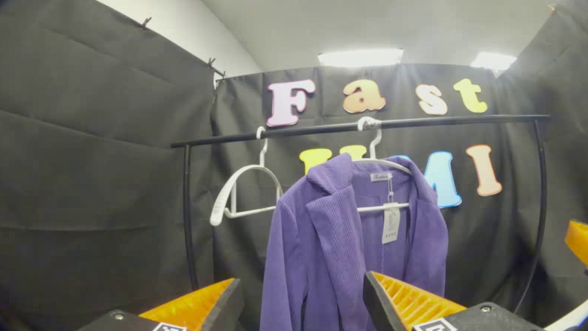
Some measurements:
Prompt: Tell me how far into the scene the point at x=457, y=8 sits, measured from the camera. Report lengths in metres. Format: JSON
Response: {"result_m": 1.50}

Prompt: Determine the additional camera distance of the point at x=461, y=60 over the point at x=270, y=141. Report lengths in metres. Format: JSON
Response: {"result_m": 1.21}

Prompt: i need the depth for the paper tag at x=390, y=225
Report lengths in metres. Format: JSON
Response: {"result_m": 0.45}

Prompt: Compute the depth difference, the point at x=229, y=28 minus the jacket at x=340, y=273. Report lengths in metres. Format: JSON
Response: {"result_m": 1.87}

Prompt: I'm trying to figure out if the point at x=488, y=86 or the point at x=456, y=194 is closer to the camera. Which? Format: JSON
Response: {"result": "point at x=456, y=194"}

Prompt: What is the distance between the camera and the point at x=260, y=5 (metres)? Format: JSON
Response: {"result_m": 1.84}

